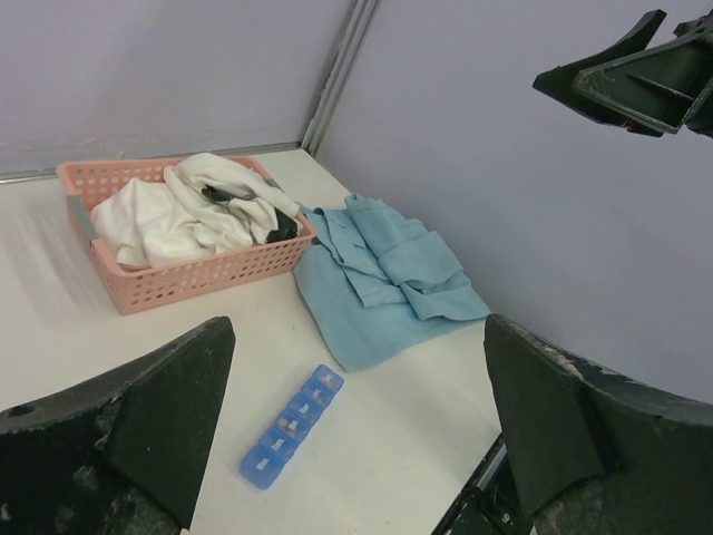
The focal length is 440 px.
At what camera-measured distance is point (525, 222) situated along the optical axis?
0.797m

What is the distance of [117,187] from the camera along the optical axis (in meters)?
0.607

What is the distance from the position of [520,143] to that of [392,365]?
0.446m

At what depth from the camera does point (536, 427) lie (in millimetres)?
103

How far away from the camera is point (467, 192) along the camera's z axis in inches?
33.47

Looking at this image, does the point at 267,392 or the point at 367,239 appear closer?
the point at 267,392

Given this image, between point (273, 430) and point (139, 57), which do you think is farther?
point (139, 57)

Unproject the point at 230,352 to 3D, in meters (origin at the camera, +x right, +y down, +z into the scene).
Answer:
(-0.045, 0.029, 0.146)

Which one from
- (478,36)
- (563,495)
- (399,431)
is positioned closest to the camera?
(563,495)

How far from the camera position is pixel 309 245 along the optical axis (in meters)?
0.671

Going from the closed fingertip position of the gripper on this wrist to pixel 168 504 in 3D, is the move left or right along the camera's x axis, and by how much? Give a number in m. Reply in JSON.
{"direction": "left", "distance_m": 0.042}

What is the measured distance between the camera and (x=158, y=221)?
56.5cm

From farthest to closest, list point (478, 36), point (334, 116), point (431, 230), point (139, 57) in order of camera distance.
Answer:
point (334, 116) > point (431, 230) > point (478, 36) > point (139, 57)

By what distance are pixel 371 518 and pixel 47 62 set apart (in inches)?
27.24

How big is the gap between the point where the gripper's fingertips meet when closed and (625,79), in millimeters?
290

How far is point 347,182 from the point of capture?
1031 mm

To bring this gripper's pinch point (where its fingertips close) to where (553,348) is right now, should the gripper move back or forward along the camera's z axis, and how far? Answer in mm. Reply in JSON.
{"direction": "back", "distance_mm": 41}

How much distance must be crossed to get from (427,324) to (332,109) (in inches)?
21.74

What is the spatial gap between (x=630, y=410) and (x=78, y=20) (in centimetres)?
71.6

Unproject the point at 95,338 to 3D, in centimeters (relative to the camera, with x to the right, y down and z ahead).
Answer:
(-30.5, 8.1, 49.0)

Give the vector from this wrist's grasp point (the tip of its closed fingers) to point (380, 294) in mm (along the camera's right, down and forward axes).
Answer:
(31, 28, 579)

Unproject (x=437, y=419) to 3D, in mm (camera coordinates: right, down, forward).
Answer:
(105, 217, 617)

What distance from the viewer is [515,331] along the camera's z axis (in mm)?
120

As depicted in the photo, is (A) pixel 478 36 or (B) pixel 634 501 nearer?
(B) pixel 634 501

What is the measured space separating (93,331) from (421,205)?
643 mm

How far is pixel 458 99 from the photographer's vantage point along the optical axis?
809 mm

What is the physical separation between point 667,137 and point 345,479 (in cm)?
65.2
